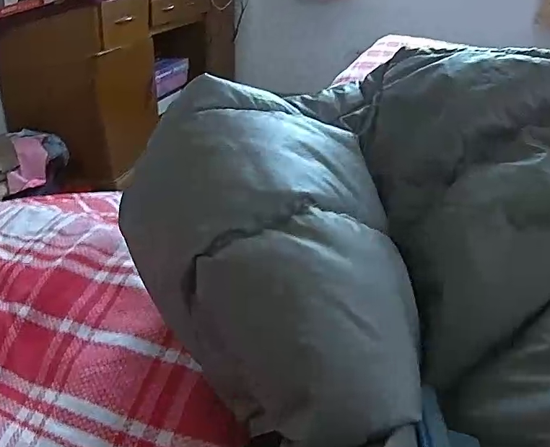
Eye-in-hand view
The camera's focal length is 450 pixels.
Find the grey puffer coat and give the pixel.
(497, 248)
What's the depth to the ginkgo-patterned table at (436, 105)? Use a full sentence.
I don't see any ginkgo-patterned table in this image.
